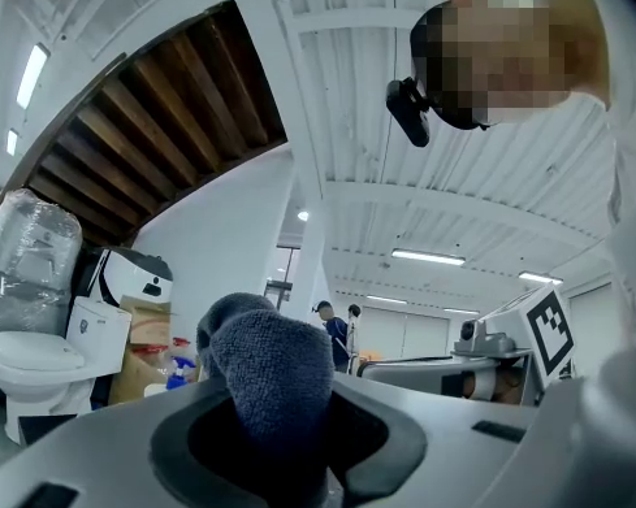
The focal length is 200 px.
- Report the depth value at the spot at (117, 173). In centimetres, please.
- 113.7 centimetres
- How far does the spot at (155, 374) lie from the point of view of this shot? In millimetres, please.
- 604 millimetres
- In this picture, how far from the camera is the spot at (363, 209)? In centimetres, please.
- 276.9 centimetres
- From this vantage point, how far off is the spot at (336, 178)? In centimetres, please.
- 230.4 centimetres
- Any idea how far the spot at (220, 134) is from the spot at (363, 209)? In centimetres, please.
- 199.3 centimetres
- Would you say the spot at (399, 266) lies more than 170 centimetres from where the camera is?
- Yes
